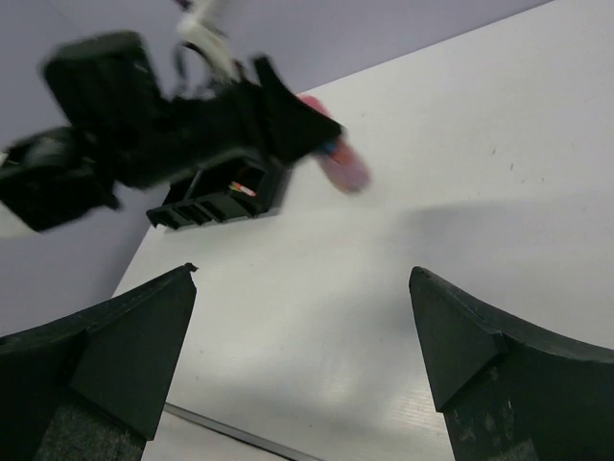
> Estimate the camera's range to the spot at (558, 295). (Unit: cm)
I'd say 36.0 cm.
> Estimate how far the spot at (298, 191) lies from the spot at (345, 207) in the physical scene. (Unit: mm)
They're about 124 mm apart.
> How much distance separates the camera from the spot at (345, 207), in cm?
Looks like 59.2 cm.
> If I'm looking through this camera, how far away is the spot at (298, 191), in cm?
Somewhere near 68.2 cm.
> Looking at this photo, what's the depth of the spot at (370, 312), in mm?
The camera is 466 mm from the spot at (370, 312).
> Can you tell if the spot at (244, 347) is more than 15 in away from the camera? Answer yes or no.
Yes
